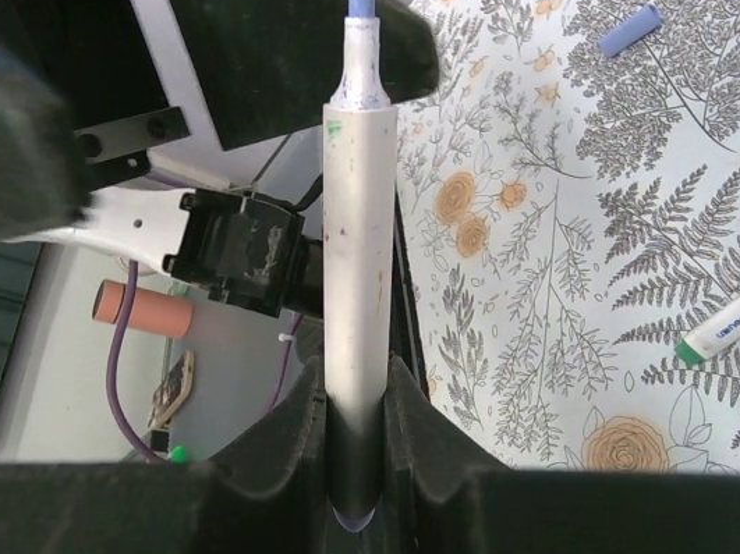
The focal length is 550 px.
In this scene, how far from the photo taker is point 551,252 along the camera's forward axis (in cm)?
31.1

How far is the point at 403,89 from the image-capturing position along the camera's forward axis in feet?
0.355

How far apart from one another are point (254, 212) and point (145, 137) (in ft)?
0.772

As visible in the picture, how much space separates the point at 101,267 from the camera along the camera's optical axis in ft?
7.873

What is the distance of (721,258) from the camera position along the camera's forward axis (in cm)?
23.5

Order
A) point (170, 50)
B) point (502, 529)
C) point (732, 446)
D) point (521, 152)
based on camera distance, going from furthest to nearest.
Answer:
point (170, 50), point (521, 152), point (732, 446), point (502, 529)

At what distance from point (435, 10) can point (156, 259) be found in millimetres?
331

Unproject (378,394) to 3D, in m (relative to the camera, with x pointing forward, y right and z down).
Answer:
(0.110, 0.002, 0.024)

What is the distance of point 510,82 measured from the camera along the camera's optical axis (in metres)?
0.384

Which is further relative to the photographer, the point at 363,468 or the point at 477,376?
the point at 477,376

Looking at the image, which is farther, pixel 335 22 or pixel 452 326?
pixel 452 326

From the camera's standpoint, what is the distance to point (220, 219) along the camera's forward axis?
1.264 feet

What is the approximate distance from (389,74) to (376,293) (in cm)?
4.3

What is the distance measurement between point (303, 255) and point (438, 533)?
0.379 m

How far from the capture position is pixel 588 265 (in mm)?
288

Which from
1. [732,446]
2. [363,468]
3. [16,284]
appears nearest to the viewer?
[363,468]

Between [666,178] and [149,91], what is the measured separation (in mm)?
234

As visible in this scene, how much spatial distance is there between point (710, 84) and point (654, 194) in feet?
0.185

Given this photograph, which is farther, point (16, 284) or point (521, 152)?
point (16, 284)

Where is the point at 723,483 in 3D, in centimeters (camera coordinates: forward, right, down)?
(3.3, 2.2, 1.3)

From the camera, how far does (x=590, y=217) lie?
0.974 ft

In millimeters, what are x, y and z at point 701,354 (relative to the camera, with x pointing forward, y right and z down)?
(222, 135, 32)

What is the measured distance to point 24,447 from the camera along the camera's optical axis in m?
1.944
